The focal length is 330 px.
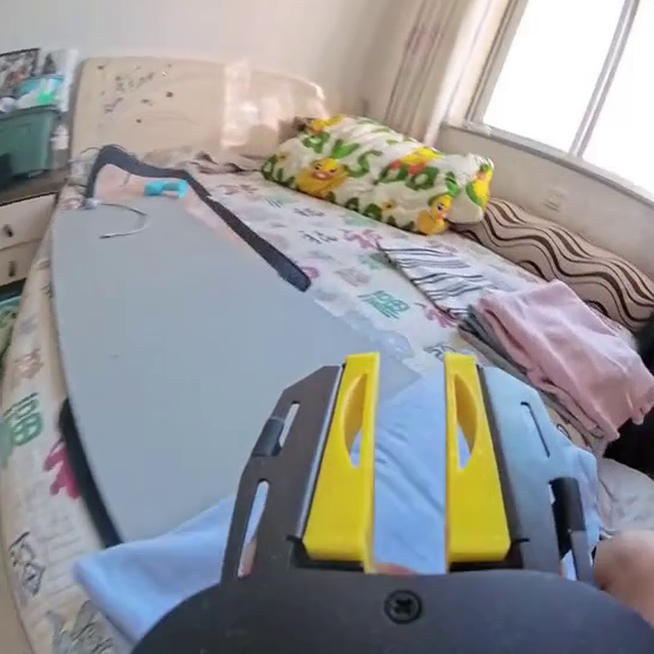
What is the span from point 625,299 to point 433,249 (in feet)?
2.683

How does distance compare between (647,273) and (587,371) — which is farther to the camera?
(647,273)

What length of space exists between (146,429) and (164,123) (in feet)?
6.190

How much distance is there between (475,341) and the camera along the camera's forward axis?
23.88 inches

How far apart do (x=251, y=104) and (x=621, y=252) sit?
223.5 centimetres

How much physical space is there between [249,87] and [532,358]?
2.155 meters

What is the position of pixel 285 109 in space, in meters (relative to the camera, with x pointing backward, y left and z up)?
(-1.942, 0.342, 1.419)

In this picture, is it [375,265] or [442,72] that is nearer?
[375,265]

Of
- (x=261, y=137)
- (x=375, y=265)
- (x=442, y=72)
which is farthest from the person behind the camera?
(x=261, y=137)

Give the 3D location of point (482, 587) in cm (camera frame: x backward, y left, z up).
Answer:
(-4.0, -2.4, -4.4)

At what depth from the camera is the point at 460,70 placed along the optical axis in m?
1.523

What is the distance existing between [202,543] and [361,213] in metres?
1.271

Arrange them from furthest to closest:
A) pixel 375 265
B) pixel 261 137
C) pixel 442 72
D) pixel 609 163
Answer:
pixel 261 137 > pixel 442 72 > pixel 609 163 > pixel 375 265

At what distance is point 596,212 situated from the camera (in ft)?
3.868

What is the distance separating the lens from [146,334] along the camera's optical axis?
47.8cm

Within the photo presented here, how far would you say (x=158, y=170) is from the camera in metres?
1.328

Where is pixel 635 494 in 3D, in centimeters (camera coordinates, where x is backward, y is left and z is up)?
(-58.8, -86.9, -49.6)

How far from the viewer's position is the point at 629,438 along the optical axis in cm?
74.1

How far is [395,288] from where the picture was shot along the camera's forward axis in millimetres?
764

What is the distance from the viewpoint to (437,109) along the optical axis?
1.648 metres

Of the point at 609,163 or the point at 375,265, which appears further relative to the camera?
the point at 609,163

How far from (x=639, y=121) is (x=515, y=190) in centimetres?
82.8

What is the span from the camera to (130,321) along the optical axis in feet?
1.634
